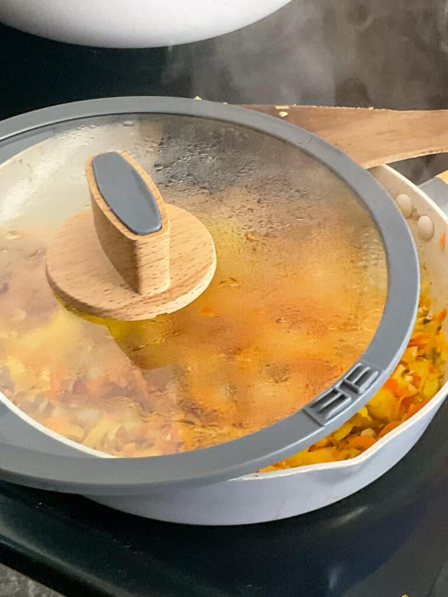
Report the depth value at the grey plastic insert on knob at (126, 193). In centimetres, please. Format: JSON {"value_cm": 47.5}
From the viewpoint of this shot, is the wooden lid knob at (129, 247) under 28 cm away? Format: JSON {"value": false}
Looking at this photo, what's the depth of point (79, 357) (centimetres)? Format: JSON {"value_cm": 46.8}
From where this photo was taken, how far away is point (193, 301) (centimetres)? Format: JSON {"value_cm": 48.7}
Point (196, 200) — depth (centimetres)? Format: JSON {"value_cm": 53.9}
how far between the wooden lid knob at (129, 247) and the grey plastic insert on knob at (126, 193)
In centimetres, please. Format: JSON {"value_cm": 2.8}
